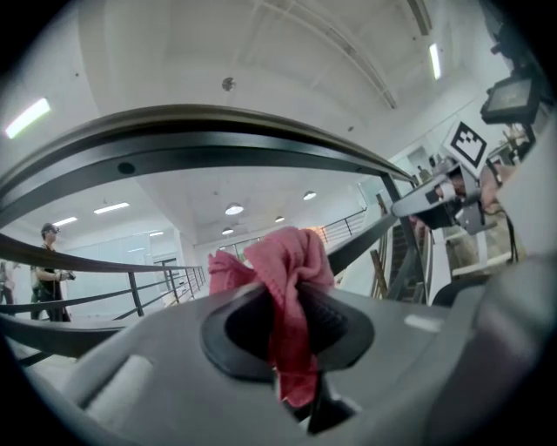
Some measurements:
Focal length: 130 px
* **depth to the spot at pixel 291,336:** 8.9 centimetres
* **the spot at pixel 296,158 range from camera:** 19.9 centimetres
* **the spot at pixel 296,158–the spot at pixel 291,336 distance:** 22.7 centimetres
